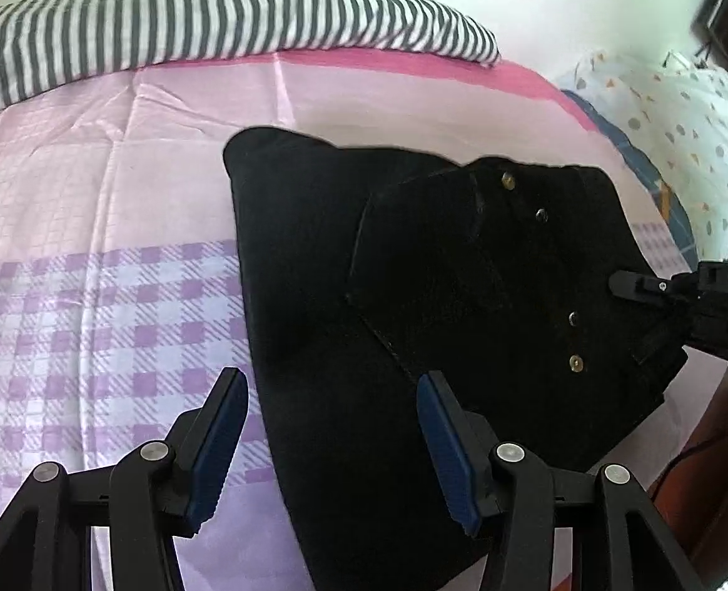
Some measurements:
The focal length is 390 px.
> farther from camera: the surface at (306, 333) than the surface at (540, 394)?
No
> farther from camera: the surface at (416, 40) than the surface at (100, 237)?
Yes
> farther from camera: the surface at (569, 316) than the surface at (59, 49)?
No
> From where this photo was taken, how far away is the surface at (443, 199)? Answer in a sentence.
It's roughly 0.166 m from the lens.
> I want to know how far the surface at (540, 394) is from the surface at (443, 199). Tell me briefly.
Just about 0.101 m.
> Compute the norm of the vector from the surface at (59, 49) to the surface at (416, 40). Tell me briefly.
Approximately 0.417 m.
